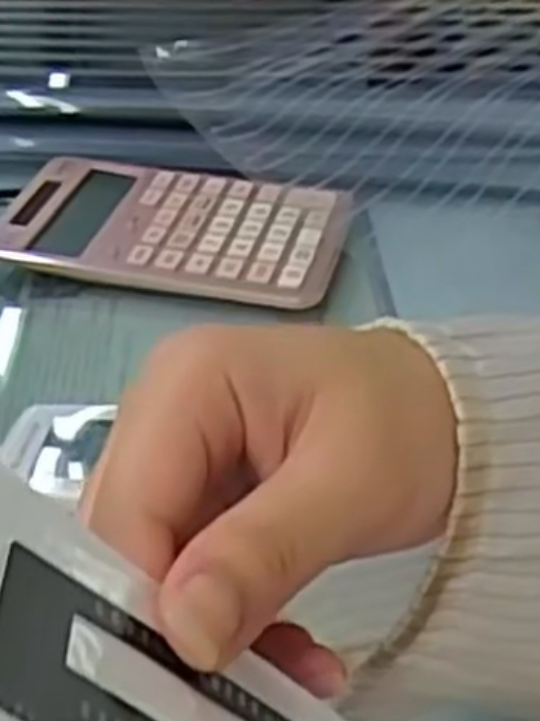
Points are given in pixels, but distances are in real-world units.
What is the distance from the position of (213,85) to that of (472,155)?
5.87 inches

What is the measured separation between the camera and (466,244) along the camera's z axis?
0.589 metres

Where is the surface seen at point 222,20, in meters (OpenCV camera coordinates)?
(-0.030, -0.220, 0.711)

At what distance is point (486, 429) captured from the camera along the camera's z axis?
258 mm

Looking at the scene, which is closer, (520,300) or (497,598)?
(497,598)

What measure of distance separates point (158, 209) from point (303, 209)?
0.076m

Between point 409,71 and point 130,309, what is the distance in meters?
0.219

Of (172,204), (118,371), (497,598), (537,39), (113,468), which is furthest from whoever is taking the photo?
(537,39)

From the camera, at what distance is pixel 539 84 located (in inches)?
24.07

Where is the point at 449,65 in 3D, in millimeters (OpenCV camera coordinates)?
(102, -167, 633)

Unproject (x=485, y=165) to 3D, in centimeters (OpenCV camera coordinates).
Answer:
(11.3, -10.2, 59.3)

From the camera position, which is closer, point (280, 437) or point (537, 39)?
point (280, 437)

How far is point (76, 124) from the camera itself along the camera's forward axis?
2.104 feet

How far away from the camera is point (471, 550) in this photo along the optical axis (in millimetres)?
260

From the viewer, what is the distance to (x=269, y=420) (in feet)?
0.798

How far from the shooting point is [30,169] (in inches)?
25.59

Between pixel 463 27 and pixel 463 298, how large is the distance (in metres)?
0.194

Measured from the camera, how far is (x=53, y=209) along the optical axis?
0.579 m

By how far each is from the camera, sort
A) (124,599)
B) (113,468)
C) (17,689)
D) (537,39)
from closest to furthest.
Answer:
(17,689) → (124,599) → (113,468) → (537,39)

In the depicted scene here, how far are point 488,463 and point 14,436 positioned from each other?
23.8 centimetres

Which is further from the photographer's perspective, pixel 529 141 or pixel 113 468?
pixel 529 141

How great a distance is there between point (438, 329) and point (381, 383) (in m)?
0.033

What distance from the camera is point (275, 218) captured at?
1.857ft
